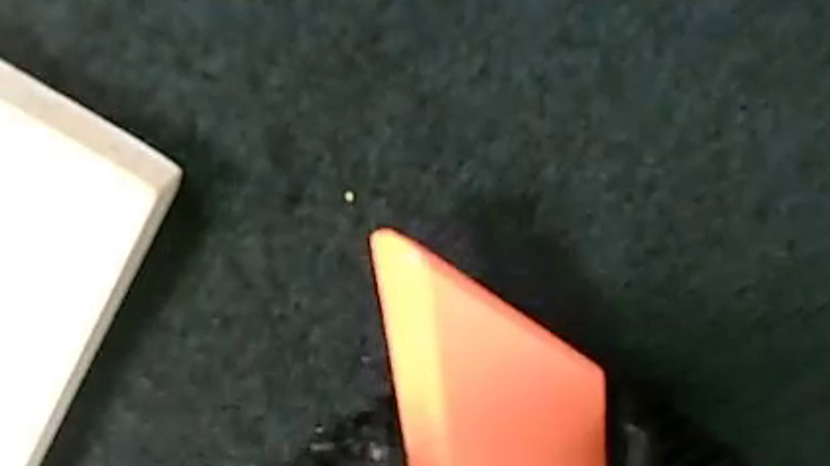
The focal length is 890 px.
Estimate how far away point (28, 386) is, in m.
0.118
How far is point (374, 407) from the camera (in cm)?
12.1
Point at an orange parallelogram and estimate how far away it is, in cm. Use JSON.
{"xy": [502, 406], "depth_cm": 11.3}
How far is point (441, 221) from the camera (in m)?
0.109
